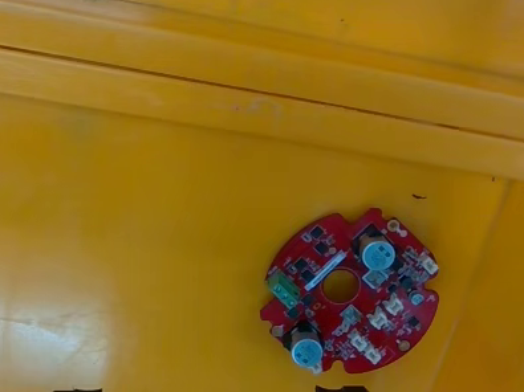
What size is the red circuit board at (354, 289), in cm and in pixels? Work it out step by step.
Physical span ≈ 7.5 cm
Opposite edges: (310, 334), (411, 233)
Span in the image = √((411 − 310)² + (334 − 233)²) = 143 px
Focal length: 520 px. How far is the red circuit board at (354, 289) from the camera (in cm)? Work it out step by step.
Distance from the camera = focal length × physical span / span in the image = 520 × 7.5 / 143 = 27.3 cm
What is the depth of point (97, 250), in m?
0.27
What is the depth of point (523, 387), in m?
0.24
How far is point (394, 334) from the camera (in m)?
0.28
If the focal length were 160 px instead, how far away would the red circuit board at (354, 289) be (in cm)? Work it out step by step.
Distance from the camera = focal length × physical span / span in the image = 160 × 7.5 / 143 = 8.4 cm
